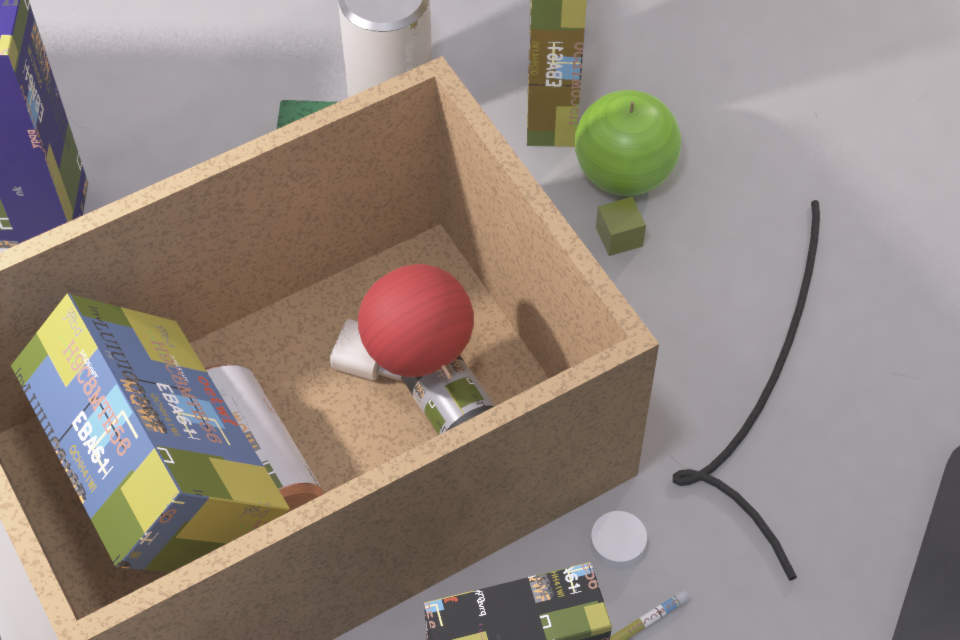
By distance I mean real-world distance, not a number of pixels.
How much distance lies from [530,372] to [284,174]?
0.22 meters

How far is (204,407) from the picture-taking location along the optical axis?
1052 millimetres

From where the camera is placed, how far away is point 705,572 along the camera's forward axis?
3.660 ft

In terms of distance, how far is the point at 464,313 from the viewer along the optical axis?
110.2 centimetres

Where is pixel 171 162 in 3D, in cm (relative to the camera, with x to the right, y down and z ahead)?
(-23.5, -12.0, 129.8)

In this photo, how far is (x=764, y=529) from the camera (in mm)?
1126

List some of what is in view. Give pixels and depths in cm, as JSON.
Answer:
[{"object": "cube", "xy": [620, 226], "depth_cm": 123.1}]

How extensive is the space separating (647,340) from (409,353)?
6.49 inches

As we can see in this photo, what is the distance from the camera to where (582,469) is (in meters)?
1.09

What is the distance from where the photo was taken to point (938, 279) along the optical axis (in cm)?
123.9

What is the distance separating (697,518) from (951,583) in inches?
6.60

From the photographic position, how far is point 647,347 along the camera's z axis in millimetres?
1009

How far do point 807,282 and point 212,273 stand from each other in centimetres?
42.5

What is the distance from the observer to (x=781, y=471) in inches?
45.48

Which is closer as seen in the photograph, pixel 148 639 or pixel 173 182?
pixel 148 639

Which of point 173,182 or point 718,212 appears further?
point 718,212

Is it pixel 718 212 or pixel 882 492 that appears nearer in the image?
pixel 882 492

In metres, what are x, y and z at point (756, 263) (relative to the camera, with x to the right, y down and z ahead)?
(0.202, -0.041, 1.247)
